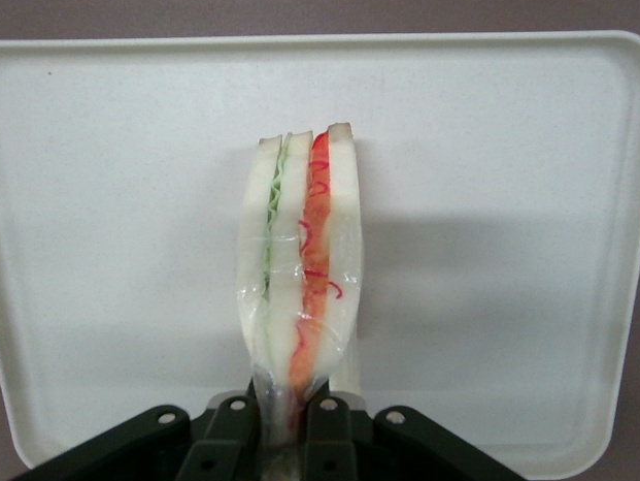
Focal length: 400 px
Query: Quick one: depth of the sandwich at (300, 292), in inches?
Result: 5.6 in
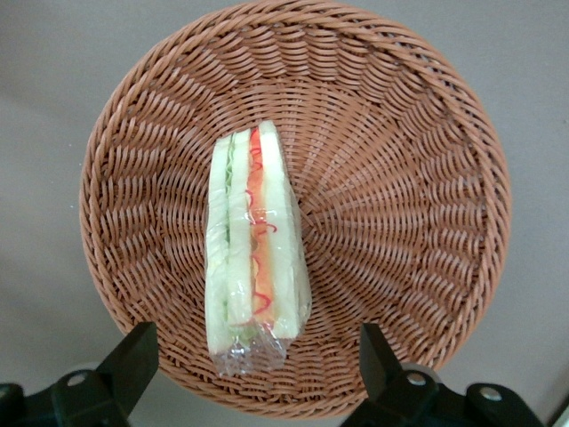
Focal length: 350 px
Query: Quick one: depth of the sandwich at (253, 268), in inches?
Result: 7.2 in
